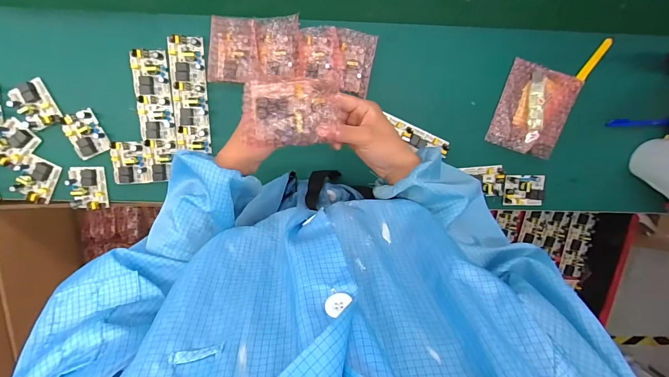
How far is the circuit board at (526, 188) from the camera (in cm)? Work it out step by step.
Opposite edges: (502, 190), (544, 190)
Physical span ≈ 8.4 cm
Span in the image = 544 - 502 = 42 px
Focal length ≈ 330 px
Distance = focal length × physical span / span in the image = 330 × 8.4 / 42 = 66.0 cm
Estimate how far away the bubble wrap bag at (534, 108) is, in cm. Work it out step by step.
Opposite edges: (549, 69), (517, 152)
Physical span ≈ 17.3 cm
Span in the image = √((549 - 517)² + (152 - 69)²) = 89 px
Distance = focal length × physical span / span in the image = 330 × 17.3 / 89 = 64.1 cm
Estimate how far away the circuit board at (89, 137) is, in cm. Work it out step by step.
Opposite edges: (72, 113), (97, 155)
Physical span ≈ 9.1 cm
Span in the image = √((97 - 72)² + (155 - 113)²) = 49 px
Distance = focal length × physical span / span in the image = 330 × 9.1 / 49 = 61.3 cm
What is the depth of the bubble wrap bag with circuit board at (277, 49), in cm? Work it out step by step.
Opposite edges: (277, 16), (277, 77)
Physical span ≈ 10.9 cm
Span in the image = 77 - 16 = 61 px
Distance = focal length × physical span / span in the image = 330 × 10.9 / 61 = 59.0 cm
